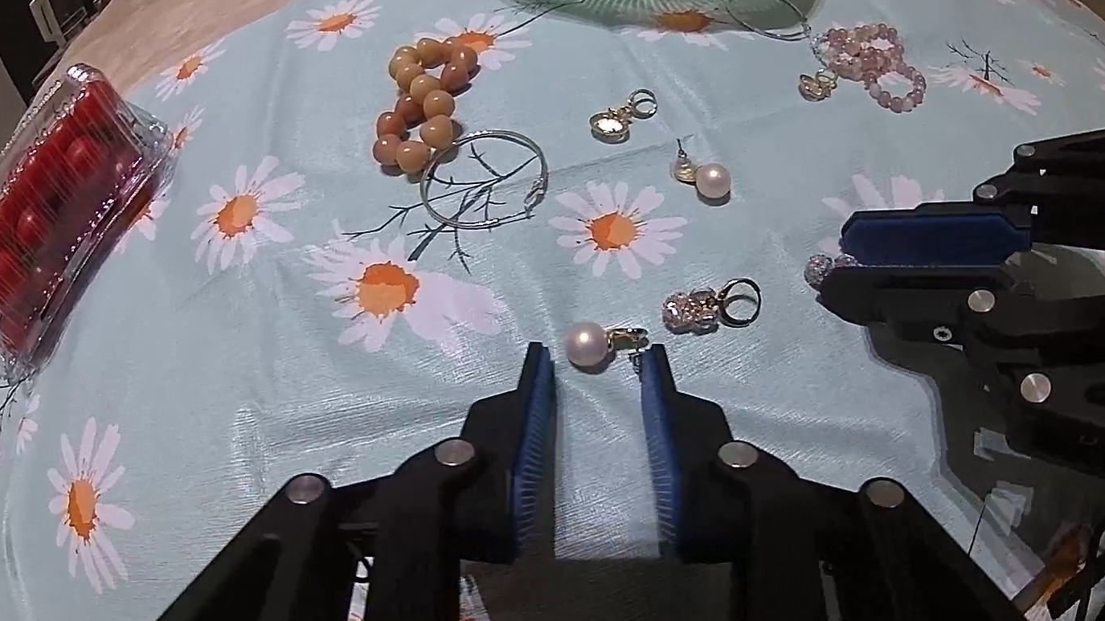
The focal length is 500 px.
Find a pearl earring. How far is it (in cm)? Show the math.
Position in the image: (587, 345)
Edges: (564, 345), (648, 345)
Span in the image = 648 - 564 = 84 px
Actual span ≈ 2.1 cm
Distance = focal length * actual span / span in the image = 500 * 2.1 / 84 = 12.5 cm
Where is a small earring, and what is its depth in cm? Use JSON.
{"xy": [712, 181], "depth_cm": 16.0}
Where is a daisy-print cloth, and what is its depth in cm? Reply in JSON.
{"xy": [247, 345], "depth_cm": 12.3}
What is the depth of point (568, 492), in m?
0.101
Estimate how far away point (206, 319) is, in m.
0.129
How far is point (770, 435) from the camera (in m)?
0.108
